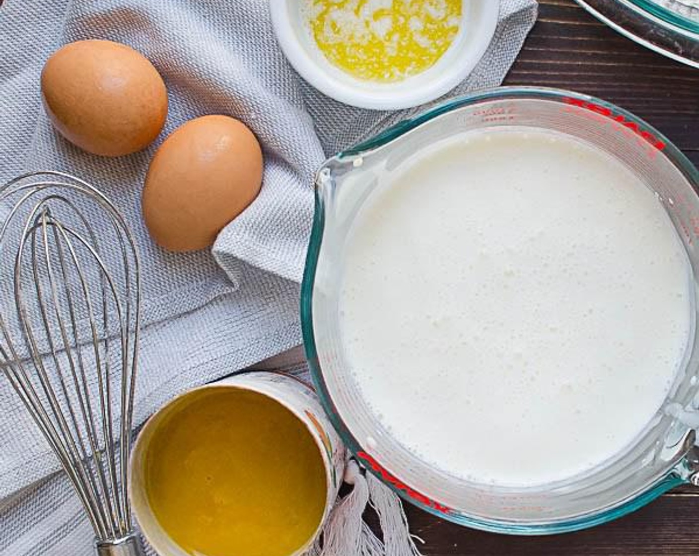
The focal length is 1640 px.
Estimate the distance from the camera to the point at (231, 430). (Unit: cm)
Approx. 65.2 cm.
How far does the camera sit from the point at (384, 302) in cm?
Approx. 61.3 cm.
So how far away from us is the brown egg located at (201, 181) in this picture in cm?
Approx. 63.2 cm.
